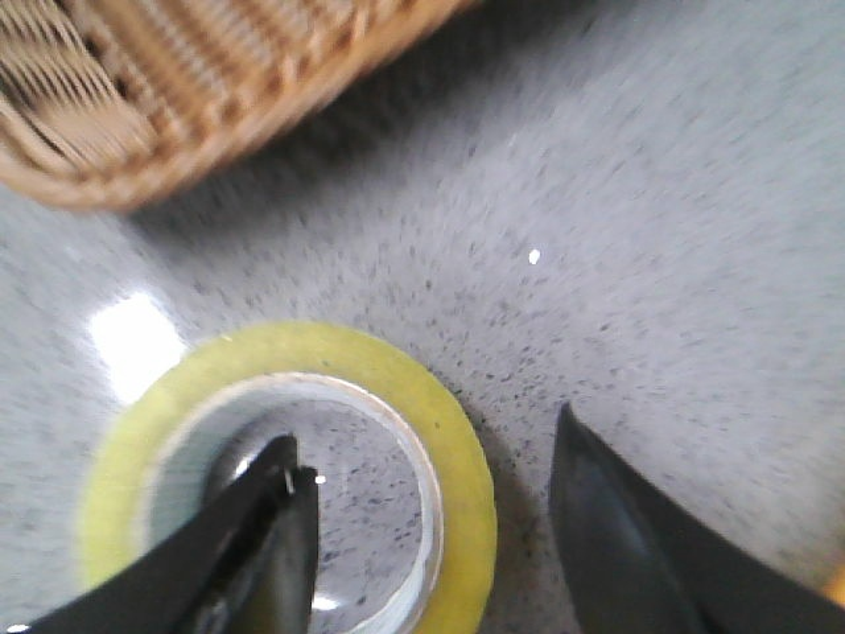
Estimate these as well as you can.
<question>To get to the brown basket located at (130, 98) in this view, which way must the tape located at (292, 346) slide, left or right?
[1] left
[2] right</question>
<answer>1</answer>
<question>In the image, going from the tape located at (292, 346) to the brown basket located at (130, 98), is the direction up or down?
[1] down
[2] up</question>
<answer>2</answer>
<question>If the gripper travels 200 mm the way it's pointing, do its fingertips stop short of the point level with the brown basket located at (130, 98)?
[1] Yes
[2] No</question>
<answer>2</answer>
